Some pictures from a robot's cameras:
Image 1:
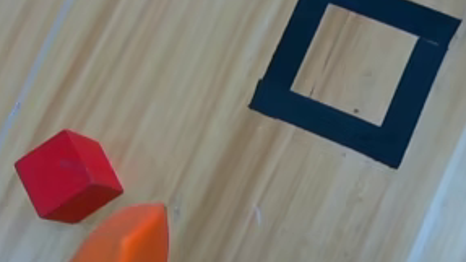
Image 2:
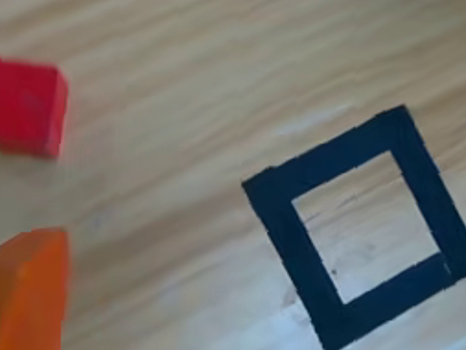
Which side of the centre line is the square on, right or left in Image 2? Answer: right
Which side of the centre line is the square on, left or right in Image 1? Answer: right
